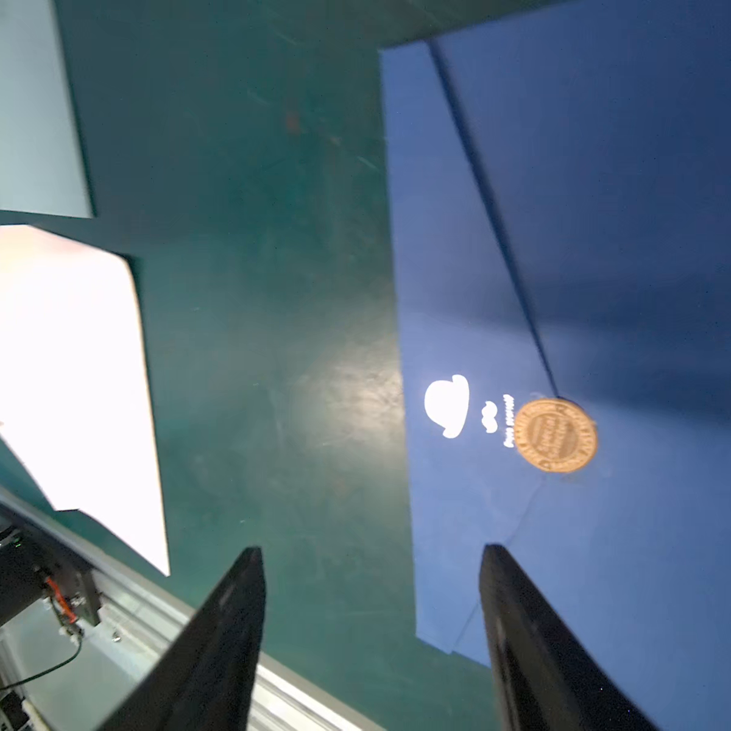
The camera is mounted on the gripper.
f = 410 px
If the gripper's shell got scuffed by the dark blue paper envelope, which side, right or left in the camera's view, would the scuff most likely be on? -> right
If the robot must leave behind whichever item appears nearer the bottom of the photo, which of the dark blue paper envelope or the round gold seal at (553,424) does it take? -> the dark blue paper envelope
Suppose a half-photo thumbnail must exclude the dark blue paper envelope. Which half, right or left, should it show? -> left
